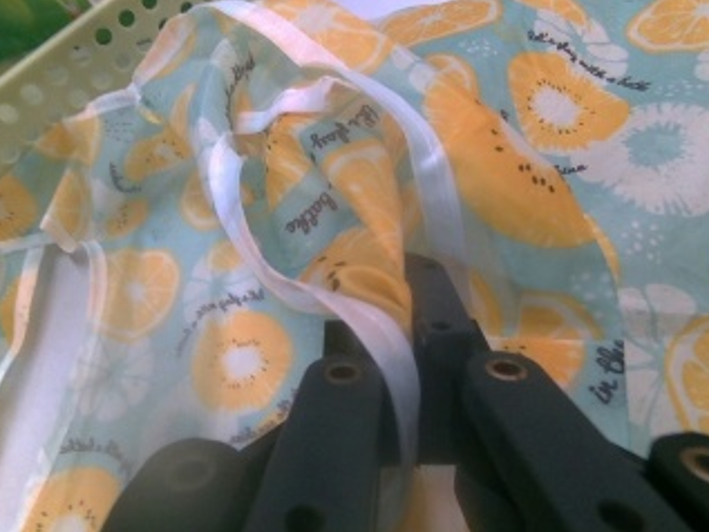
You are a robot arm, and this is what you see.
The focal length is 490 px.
Input: which one is more distant the white strap located at (385, 334) or the spot at (251, 410)
Output: The spot at (251, 410)
Input: What's the distance to the spot at (417, 296) from the camera position (centimetres)?
Output: About 9.3 cm
Input: Can you see whether the spot at (616, 124) or the spot at (654, 255) is farther from the camera?
Output: The spot at (616, 124)
Input: Judge whether the spot at (104, 242) lies more than 30 cm away from the camera.
Output: No
Input: how far the white strap located at (385, 334) from the spot at (251, 410)
Use centimetres.
Output: About 13.0 cm
